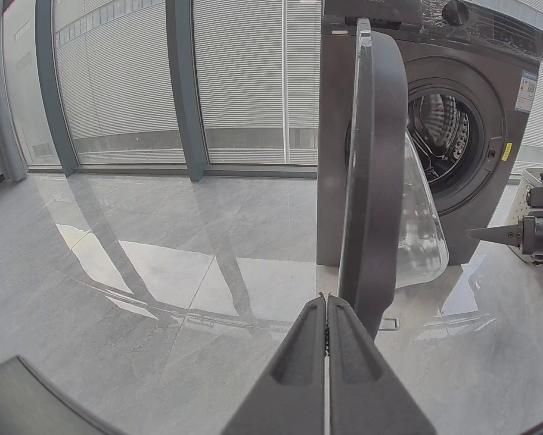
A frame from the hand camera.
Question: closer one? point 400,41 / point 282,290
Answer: point 400,41

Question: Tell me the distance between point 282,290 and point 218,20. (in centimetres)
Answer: 134.2cm

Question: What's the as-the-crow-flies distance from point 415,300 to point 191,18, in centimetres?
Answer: 168.3cm

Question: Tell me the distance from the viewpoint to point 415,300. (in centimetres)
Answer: 61.3cm

